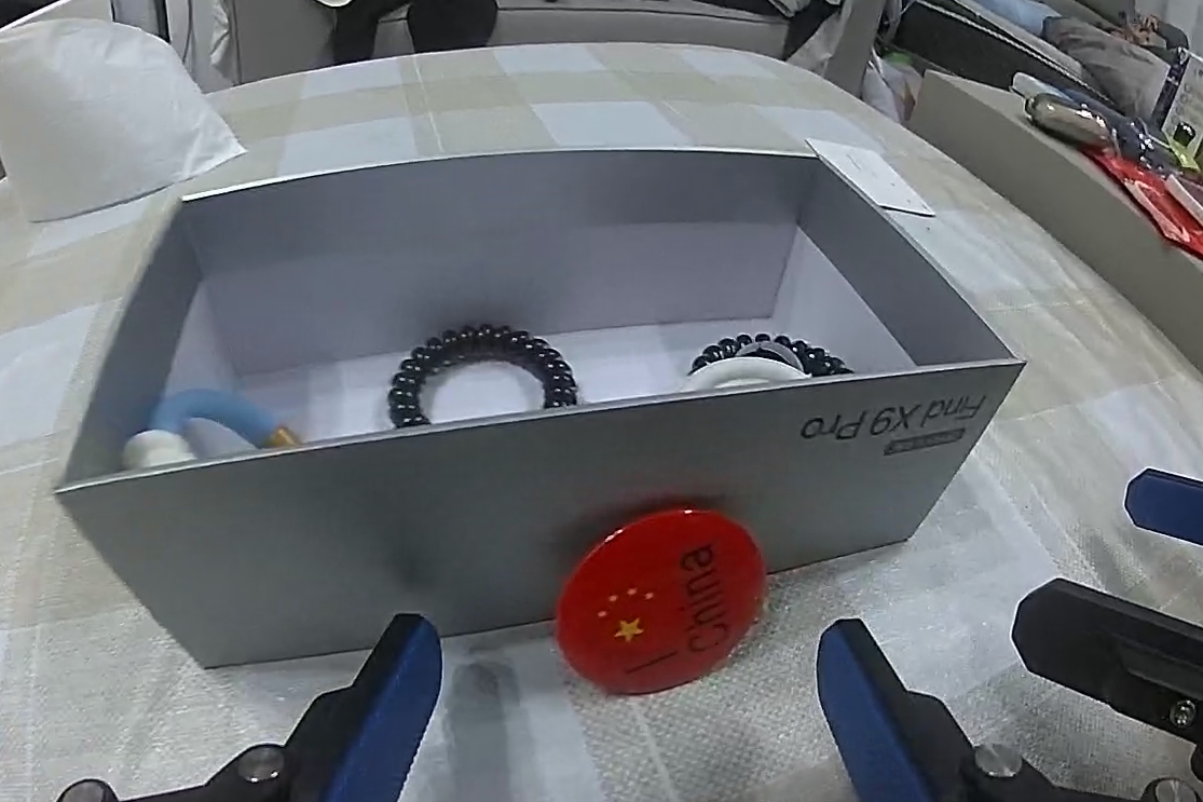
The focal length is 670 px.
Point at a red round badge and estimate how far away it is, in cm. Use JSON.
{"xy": [669, 588], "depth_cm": 12.0}
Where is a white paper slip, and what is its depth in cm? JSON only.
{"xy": [903, 199], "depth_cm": 31.9}
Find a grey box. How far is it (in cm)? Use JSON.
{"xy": [291, 291], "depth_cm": 16.1}
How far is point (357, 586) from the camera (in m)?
0.113
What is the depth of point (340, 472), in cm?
9.0
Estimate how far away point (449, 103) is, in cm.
34.7
